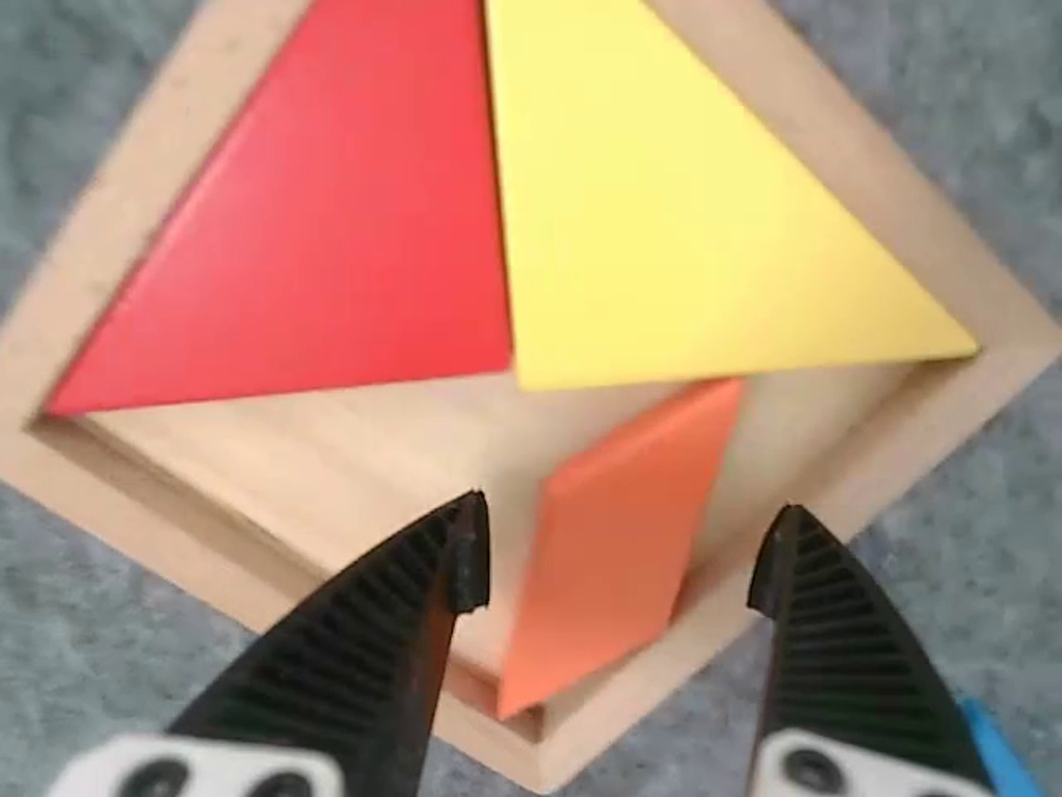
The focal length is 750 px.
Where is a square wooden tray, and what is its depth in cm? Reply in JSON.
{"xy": [284, 450], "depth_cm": 12.3}
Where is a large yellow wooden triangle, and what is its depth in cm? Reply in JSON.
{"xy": [664, 218], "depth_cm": 10.4}
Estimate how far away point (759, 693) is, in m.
0.15
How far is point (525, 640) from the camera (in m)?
0.13
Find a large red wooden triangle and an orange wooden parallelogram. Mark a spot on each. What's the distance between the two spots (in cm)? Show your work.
Large red wooden triangle: pixel (334, 233), depth ≈ 10.3 cm
Orange wooden parallelogram: pixel (606, 581), depth ≈ 12.6 cm
Difference across the image ≈ 6.6 cm
Depth difference = 12.6 - 10.3 = 2.3 cm
Distance = √(difference across the image² + depth difference²) = √(6.6² + 2.3²) = 7.0 cm
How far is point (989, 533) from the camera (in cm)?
13.7
